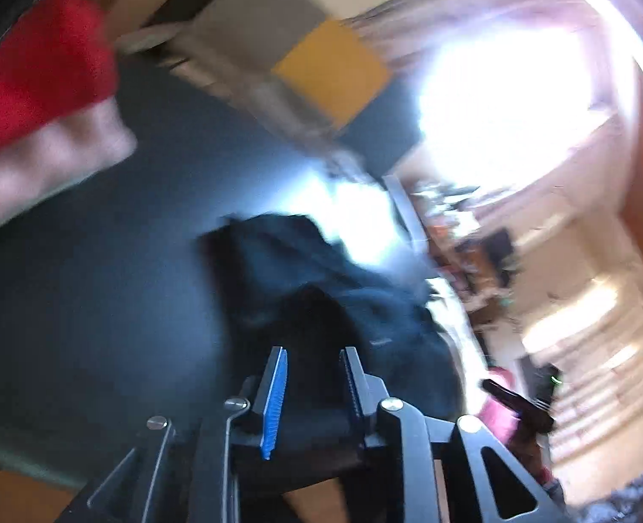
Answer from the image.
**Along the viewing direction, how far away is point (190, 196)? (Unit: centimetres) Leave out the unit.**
23.7

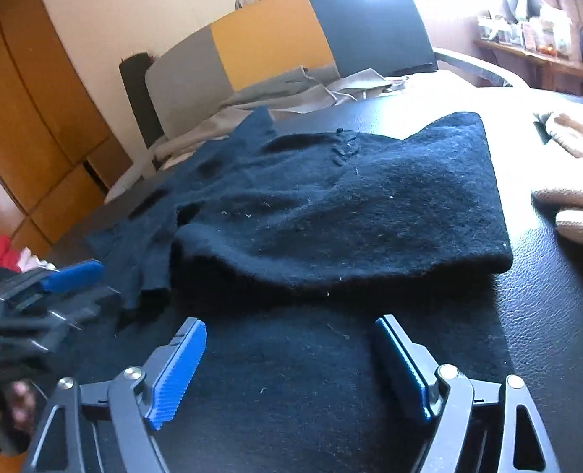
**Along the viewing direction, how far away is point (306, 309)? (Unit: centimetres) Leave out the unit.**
13.0

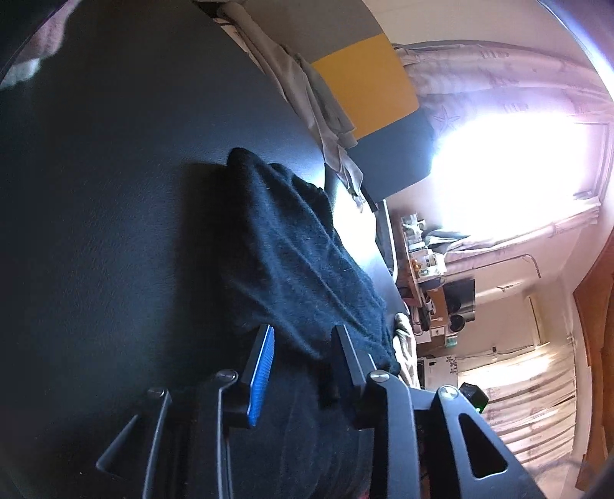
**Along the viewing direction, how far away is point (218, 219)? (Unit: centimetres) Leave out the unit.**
16.5

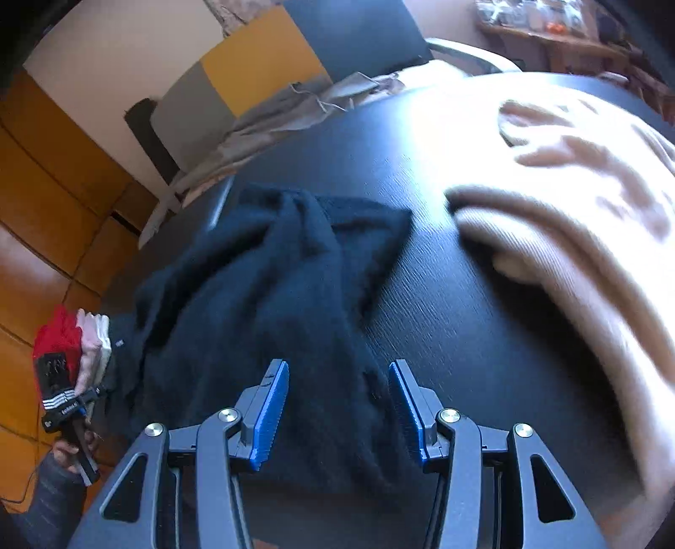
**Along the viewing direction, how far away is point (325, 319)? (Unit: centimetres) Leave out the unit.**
15.7

